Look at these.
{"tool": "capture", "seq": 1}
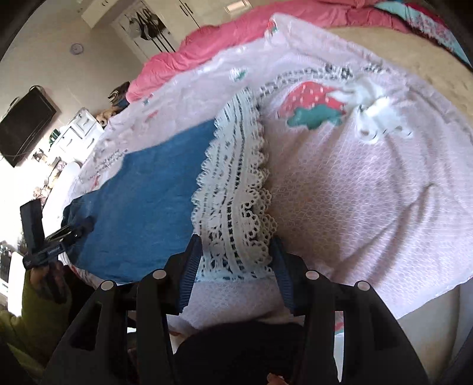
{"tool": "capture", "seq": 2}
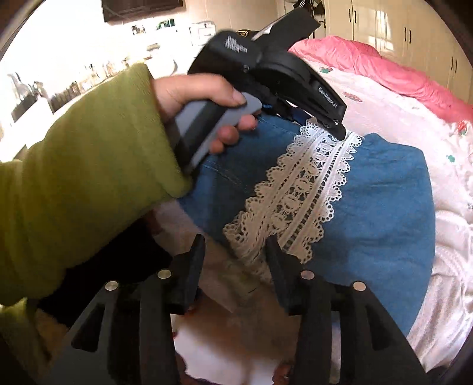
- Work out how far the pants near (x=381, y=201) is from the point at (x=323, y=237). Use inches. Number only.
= 2.9
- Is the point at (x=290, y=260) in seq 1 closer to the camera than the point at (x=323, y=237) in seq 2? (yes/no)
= yes
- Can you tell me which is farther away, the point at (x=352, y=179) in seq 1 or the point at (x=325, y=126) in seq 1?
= point at (x=325, y=126) in seq 1
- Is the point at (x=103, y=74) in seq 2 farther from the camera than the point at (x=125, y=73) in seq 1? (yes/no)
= no
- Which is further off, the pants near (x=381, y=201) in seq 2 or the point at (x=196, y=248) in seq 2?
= pants near (x=381, y=201) in seq 2
